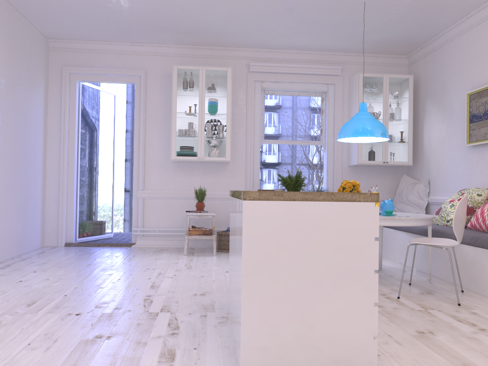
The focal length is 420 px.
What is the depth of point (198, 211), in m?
5.729
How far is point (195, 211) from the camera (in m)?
5.727
